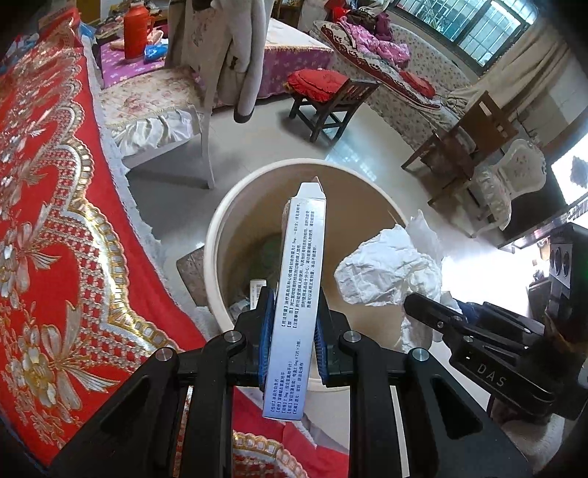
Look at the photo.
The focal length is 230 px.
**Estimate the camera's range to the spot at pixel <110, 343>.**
101 mm

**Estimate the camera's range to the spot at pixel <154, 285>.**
146 mm

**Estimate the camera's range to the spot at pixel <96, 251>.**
119 mm

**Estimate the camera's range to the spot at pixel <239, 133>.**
1170 mm

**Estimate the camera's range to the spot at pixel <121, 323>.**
109 mm

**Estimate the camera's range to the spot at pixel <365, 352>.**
66 mm

